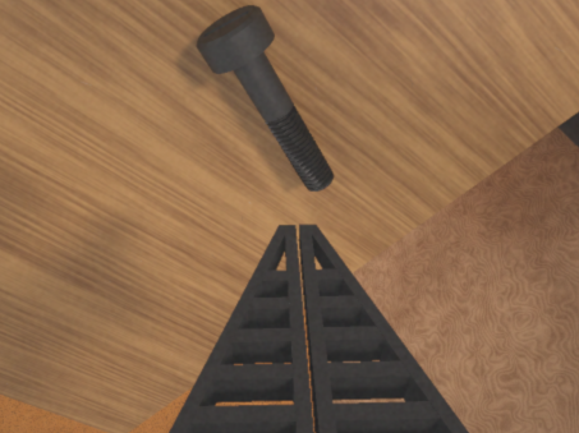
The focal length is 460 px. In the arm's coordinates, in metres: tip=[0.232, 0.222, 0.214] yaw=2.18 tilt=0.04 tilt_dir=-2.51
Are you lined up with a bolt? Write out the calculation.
Bolt: at (262, 84)
Where the gripper would land: (279, 31)
Gap right in the image ≈ -0.009 m
Gap up in the image ≈ -0.018 m
Image right, in the arm's axes = (cos(yaw), sin(yaw)) = (cos(2.18), sin(2.18)) = (-0.572, 0.820)
Image up, in the arm's axes = (-sin(yaw), cos(yaw)) = (-0.820, -0.572)
Move = gap right × image right + gap up × image up = -0.009 × (-0.572, 0.820) + (-0.018) × (-0.820, -0.572) = (0.020, 0.003) m
Target = tip + move = (0.232, 0.222) + (0.020, 0.003) = (0.252, 0.225) m
Length of the move = √(0.020² + 0.003²) = 0.02022 m
Lined up (within 0.02 m)? 0.02022 ≥ 0.02, so no
